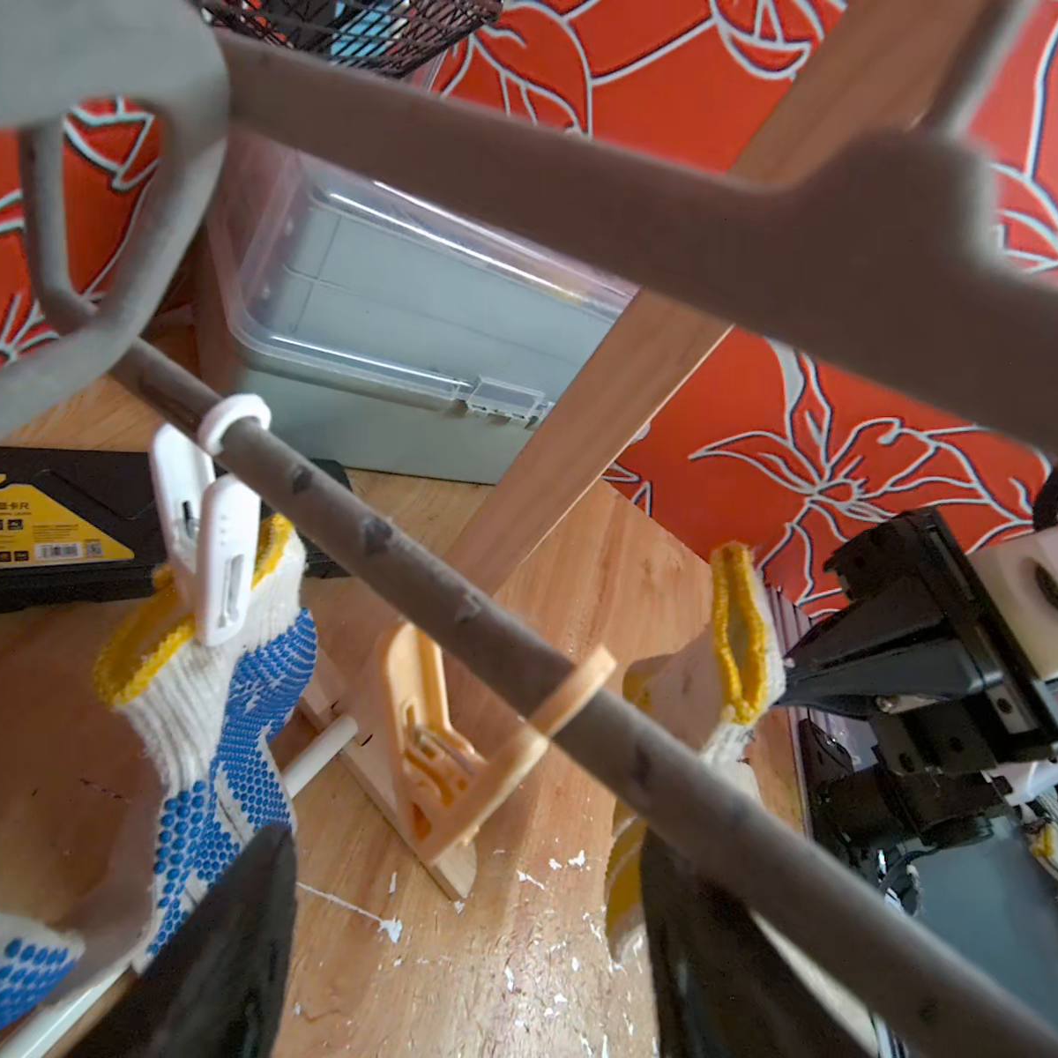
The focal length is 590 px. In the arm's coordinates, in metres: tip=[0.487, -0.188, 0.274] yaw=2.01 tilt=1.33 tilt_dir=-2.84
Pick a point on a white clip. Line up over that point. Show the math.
White clip: at (198, 563)
Spot straight below the gripper: (464, 847)
Error right in the image ≈ -0.054 m
Error up in the image ≈ 0.073 m
Image right, in the arm's axes = (cos(yaw), sin(yaw)) = (cos(2.01), sin(2.01)) = (-0.425, 0.905)
Image up, in the arm's axes = (-sin(yaw), cos(yaw)) = (-0.905, -0.425)
Move = error right * image right + error up * image up = -0.054 * (-0.425, 0.905) + 0.073 * (-0.905, -0.425) = (-0.043, -0.080) m
Target = tip + move = (0.487, -0.188) + (-0.043, -0.080) = (0.444, -0.268) m
Distance to move = sqrt((-0.043)^2 + (-0.080)^2) = 0.091 m
Lined up to begin with (within 0.02 m)? 0.091 >= 0.02, so no
